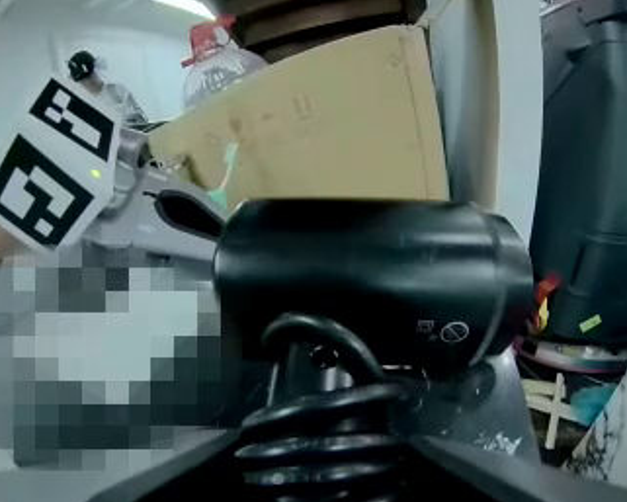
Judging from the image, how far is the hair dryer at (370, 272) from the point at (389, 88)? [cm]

36.0 cm

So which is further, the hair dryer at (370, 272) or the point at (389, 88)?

the point at (389, 88)

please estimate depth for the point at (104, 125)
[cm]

15.4 cm

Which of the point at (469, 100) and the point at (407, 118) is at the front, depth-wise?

the point at (407, 118)

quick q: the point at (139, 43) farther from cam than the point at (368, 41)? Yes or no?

yes

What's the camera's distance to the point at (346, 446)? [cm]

8.0 cm

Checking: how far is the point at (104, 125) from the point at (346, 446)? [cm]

20.9 cm

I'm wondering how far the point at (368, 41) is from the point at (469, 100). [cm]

59.4 cm

